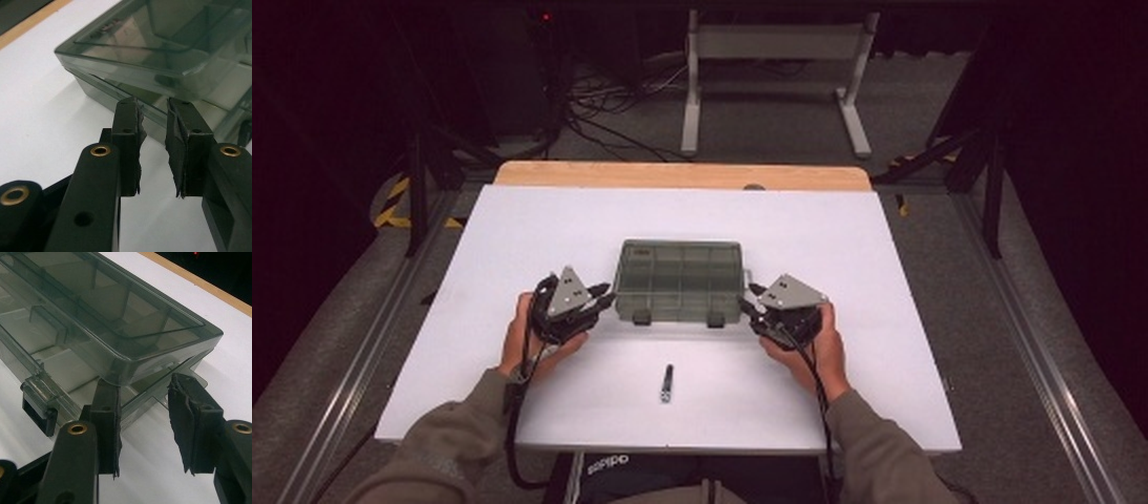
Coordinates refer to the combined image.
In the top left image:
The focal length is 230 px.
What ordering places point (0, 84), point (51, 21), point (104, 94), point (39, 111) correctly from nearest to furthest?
point (104, 94) < point (39, 111) < point (0, 84) < point (51, 21)

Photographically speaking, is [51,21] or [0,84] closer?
[0,84]

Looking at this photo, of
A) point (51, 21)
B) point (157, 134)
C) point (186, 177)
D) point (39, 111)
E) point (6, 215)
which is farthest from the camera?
point (51, 21)

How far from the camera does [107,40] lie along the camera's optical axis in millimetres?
182

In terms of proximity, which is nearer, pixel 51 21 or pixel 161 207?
pixel 161 207

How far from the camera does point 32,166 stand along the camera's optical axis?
0.173 metres

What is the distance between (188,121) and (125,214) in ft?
0.239

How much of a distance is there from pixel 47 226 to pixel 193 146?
2.10 inches

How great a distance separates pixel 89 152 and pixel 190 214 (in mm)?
76

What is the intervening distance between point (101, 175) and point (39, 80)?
204mm

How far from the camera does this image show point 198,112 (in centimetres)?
9.2

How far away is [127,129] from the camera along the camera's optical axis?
0.274 ft

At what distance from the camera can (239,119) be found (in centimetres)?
11.2

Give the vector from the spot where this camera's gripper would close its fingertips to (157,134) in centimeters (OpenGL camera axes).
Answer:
(0.5, -0.4, -3.6)

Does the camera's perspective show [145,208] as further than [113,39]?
No

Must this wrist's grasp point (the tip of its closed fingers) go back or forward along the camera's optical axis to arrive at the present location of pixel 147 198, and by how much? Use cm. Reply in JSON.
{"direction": "forward", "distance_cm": 2.2}

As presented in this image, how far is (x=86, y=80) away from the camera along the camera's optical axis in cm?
16.3

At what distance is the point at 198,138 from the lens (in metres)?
0.079

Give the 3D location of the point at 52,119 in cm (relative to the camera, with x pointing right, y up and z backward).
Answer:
(-6.3, 0.6, -19.9)

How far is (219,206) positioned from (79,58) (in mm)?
126

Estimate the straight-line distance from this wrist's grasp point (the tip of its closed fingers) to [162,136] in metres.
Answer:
0.032

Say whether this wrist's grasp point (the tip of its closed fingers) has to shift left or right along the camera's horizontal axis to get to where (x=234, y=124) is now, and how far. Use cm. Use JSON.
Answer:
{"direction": "right", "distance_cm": 3.9}

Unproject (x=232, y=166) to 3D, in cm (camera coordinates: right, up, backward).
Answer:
(3.3, -1.2, -6.8)

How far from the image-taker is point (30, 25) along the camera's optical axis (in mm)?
382

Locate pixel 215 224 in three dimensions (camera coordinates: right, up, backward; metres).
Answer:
(0.030, -0.033, -0.074)

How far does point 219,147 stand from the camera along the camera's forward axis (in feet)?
0.250

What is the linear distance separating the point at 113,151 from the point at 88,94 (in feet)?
0.441
